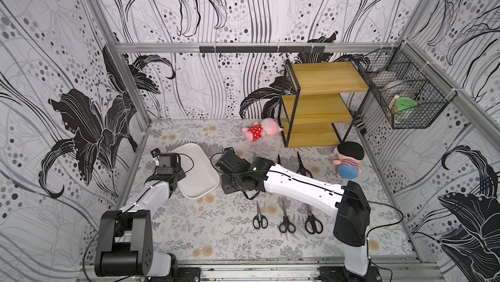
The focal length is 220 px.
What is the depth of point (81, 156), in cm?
77.9
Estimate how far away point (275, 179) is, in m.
0.547
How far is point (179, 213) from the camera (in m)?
0.908
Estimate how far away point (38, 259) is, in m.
0.626
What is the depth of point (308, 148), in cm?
111.3
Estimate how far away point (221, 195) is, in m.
0.956
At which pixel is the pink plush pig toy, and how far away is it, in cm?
(269, 126), 111.8 cm
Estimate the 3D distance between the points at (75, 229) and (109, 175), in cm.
23.9
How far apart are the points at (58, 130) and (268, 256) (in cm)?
79.6
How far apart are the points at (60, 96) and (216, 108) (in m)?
0.681
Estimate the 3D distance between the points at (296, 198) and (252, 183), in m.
0.114
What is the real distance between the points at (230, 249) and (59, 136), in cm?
67.3
